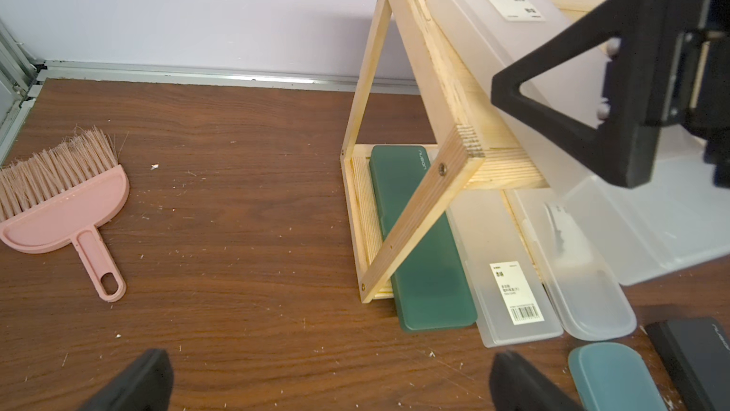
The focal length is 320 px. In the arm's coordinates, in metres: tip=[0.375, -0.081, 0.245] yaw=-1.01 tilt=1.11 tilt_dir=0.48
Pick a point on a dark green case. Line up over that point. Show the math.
Dark green case: pixel (436, 285)
Going straight down, the gripper lands at: (292, 398)
Gap right in the picture: about 0.130 m
Gap up in the picture: about 0.083 m
Picture right, in the arm's axes = (cos(yaw), sin(yaw)) = (cos(-1.01), sin(-1.01)) = (0.532, -0.847)
Picture up, in the arm's axes = (-sin(yaw), cos(yaw)) = (0.847, 0.532)
Move = gap right * picture right + gap up * picture up = 0.130 * (0.532, -0.847) + 0.083 * (0.847, 0.532) = (0.139, -0.066) m
Goal = tip + move = (0.375, -0.081) + (0.139, -0.066) = (0.514, -0.147) m
Length of the move = sqrt(0.139^2 + (-0.066)^2) = 0.154 m
Lined up to begin with (within 0.02 m)? 0.154 >= 0.02, so no
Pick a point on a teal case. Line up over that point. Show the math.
Teal case: pixel (615, 389)
Going straight down, the gripper lands at: (292, 398)
Gap right in the picture: about 0.311 m
Gap up in the picture: about 0.006 m
Picture right, in the arm's axes = (cos(yaw), sin(yaw)) = (cos(-1.01), sin(-1.01)) = (0.532, -0.847)
Picture up, in the arm's axes = (-sin(yaw), cos(yaw)) = (0.847, 0.532)
Move = gap right * picture right + gap up * picture up = 0.311 * (0.532, -0.847) + 0.006 * (0.847, 0.532) = (0.171, -0.260) m
Goal = tip + move = (0.375, -0.081) + (0.171, -0.260) = (0.546, -0.341) m
Length of the move = sqrt(0.171^2 + (-0.260)^2) = 0.311 m
Lined up to begin with (within 0.02 m)? 0.311 >= 0.02, so no
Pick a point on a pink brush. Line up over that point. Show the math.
Pink brush: pixel (63, 207)
Going straight down, the gripper lands at: (292, 398)
Gap right in the picture: about -0.253 m
Gap up in the picture: about 0.156 m
Picture right, in the arm's axes = (cos(yaw), sin(yaw)) = (cos(-1.01), sin(-1.01)) = (0.532, -0.847)
Picture up, in the arm's axes = (-sin(yaw), cos(yaw)) = (0.847, 0.532)
Move = gap right * picture right + gap up * picture up = -0.253 * (0.532, -0.847) + 0.156 * (0.847, 0.532) = (-0.002, 0.297) m
Goal = tip + move = (0.375, -0.081) + (-0.002, 0.297) = (0.373, 0.216) m
Length of the move = sqrt((-0.002)^2 + 0.297^2) = 0.297 m
Lined up to begin with (within 0.02 m)? 0.297 >= 0.02, so no
